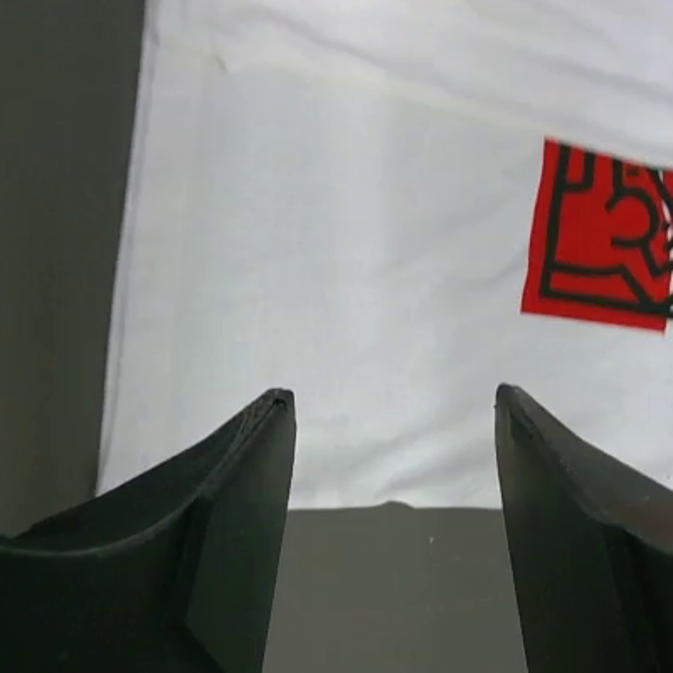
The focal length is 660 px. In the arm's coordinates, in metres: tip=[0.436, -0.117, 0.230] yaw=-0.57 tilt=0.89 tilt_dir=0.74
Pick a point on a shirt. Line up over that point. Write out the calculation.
Shirt: pixel (349, 248)
Where the gripper would land: (277, 345)
Offset right in the picture ≈ 0.038 m
Offset up in the picture ≈ 0.053 m
Picture right, in the arm's axes = (cos(yaw), sin(yaw)) = (cos(-0.57), sin(-0.57)) = (0.842, -0.540)
Picture up, in the arm's axes = (-sin(yaw), cos(yaw)) = (0.540, 0.842)
Move = offset right × picture right + offset up × picture up = 0.038 × (0.842, -0.540) + 0.053 × (0.540, 0.842) = (0.061, 0.024) m
Goal = tip + move = (0.436, -0.117) + (0.061, 0.024) = (0.497, -0.093) m
Length of the move = √(0.061² + 0.024²) = 0.066 m
Lined up to begin with (within 0.02 m)? 0.066 ≥ 0.02, so no
